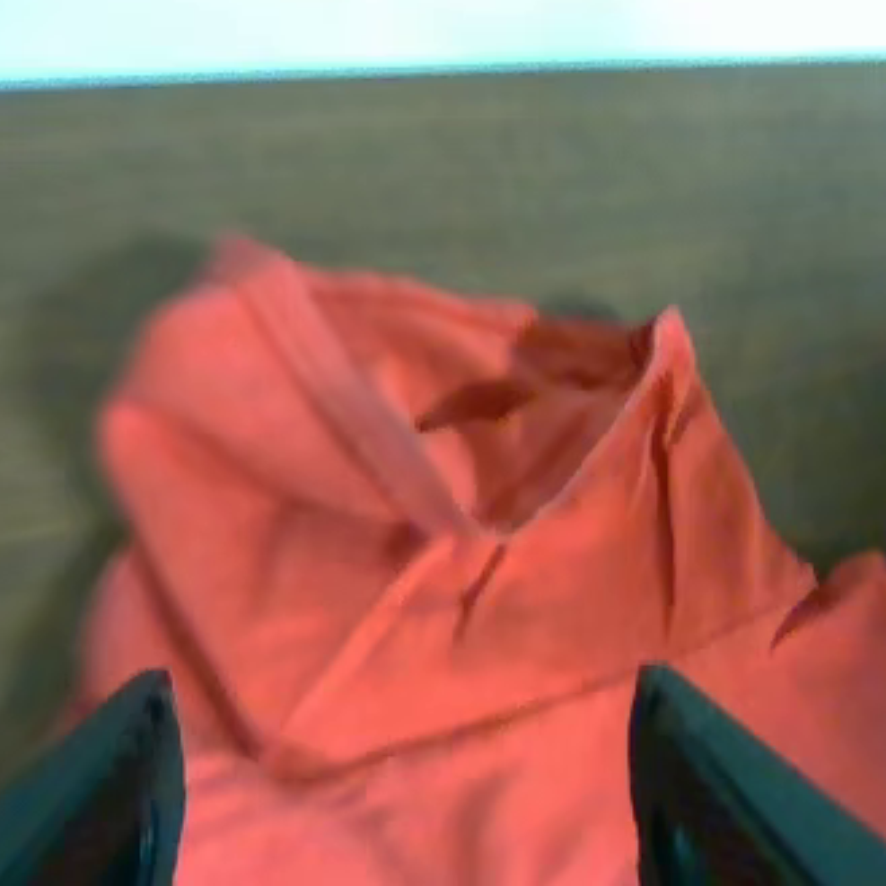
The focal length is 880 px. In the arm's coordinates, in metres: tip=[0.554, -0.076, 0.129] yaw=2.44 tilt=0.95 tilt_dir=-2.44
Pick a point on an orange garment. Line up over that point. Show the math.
Orange garment: pixel (429, 472)
Spot straight below the gripper: (280, 785)
Offset right in the picture ≈ 0.030 m
Offset up in the picture ≈ 0.074 m
Picture right, in the arm's axes = (cos(yaw), sin(yaw)) = (cos(2.44), sin(2.44)) = (-0.764, 0.645)
Picture up, in the arm's axes = (-sin(yaw), cos(yaw)) = (-0.645, -0.764)
Move = offset right * picture right + offset up * picture up = 0.030 * (-0.764, 0.645) + 0.074 * (-0.645, -0.764) = (-0.071, -0.037) m
Target = tip + move = (0.554, -0.076) + (-0.071, -0.037) = (0.483, -0.113) m
Distance to move = sqrt((-0.071)^2 + (-0.037)^2) = 0.080 m
Lined up already (within 0.02 m)? 0.080 >= 0.02, so no
